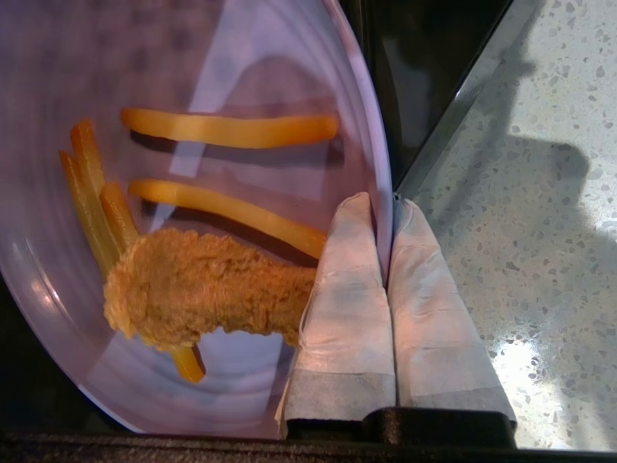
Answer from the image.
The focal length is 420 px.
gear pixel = Not visible.
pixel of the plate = (53, 96)
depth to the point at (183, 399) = 190 mm.
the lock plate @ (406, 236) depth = Not in the image.
